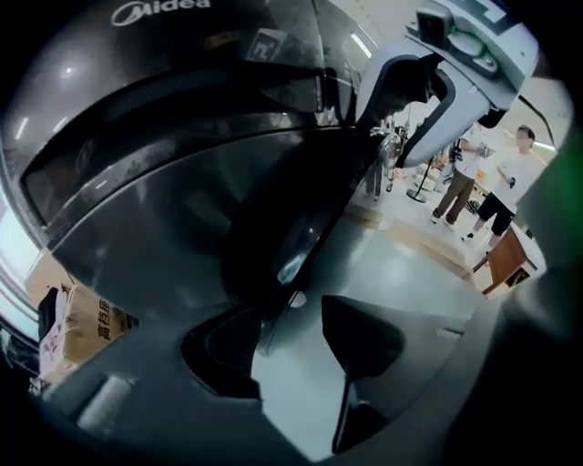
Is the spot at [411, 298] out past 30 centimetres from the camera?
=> Yes
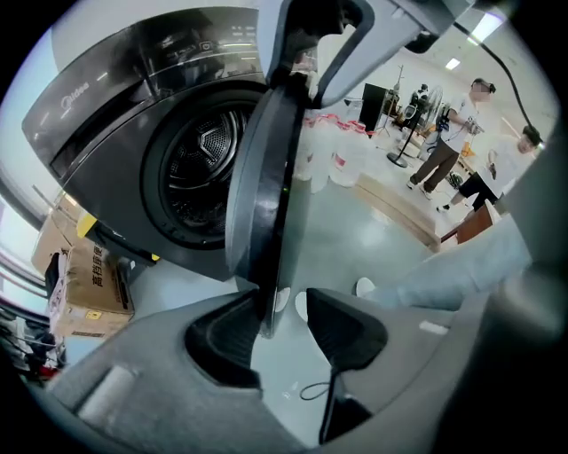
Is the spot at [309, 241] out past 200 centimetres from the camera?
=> No
